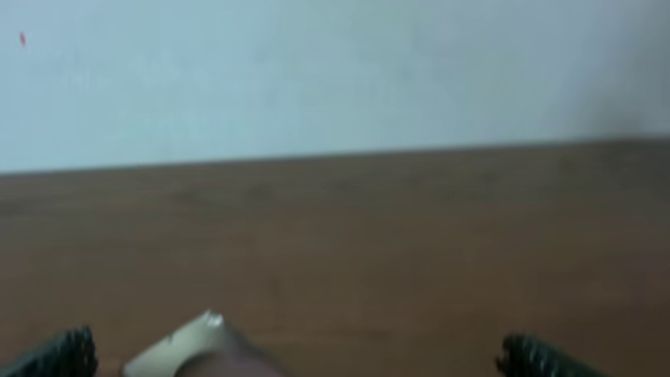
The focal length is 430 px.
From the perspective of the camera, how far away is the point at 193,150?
22.85 inches

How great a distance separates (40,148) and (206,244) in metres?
0.293

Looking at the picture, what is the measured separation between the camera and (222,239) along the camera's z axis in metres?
0.428

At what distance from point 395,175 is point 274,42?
23.2 cm

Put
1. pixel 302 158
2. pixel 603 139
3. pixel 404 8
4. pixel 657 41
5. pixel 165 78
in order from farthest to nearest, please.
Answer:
pixel 603 139
pixel 657 41
pixel 302 158
pixel 404 8
pixel 165 78

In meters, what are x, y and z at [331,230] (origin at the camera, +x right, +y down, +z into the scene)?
(-0.004, 0.044, 0.456)

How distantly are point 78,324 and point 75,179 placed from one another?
27.4cm

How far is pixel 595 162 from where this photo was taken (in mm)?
661

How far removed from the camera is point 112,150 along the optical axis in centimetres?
55.2

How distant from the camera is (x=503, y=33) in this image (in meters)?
0.623

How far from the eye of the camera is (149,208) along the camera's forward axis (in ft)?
1.550

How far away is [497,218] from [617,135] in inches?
16.50

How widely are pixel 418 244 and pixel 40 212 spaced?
411mm

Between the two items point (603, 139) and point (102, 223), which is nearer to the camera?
point (102, 223)

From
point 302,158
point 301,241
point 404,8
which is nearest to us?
point 301,241

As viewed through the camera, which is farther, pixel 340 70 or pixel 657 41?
pixel 657 41

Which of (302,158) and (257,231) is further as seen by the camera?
(302,158)

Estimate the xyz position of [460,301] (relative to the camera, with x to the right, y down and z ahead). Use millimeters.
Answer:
(107, 96, 368)

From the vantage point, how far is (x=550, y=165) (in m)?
0.648

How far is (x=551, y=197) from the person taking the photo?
55.5 cm

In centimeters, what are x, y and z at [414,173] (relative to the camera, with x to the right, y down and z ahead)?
(10.8, -2.0, 59.4)

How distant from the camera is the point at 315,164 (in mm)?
604
